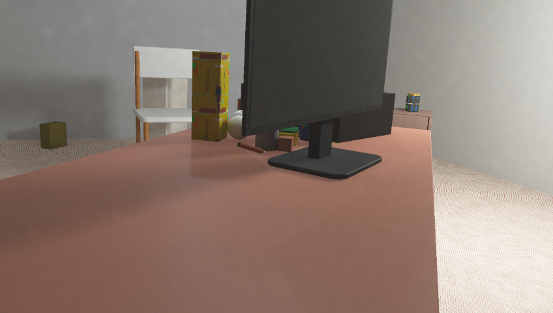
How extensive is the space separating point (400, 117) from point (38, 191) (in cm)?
242.5

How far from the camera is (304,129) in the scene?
1.112m

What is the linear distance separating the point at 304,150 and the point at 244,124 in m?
0.335

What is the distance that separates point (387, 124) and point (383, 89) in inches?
7.69

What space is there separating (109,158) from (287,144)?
0.371 m

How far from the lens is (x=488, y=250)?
2071mm

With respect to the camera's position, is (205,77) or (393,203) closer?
(393,203)

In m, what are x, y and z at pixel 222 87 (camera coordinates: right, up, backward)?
(-0.127, 0.163, -1.037)

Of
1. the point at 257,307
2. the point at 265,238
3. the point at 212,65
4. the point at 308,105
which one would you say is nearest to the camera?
the point at 257,307

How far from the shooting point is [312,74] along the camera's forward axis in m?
0.778

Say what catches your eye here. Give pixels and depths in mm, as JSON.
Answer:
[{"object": "box", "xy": [210, 95], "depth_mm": 1028}, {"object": "monitor", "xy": [314, 75], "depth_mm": 785}, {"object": "pen", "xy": [250, 148], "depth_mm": 965}, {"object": "block", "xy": [285, 143], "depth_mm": 977}]

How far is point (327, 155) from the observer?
90.9 centimetres

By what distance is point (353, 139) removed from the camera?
1160 millimetres

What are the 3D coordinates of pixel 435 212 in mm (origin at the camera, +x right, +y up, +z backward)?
(927, -328, -2550)

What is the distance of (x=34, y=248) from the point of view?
45.3 centimetres

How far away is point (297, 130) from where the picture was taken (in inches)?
42.25

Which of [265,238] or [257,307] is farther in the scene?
[265,238]

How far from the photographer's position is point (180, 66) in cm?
286.5
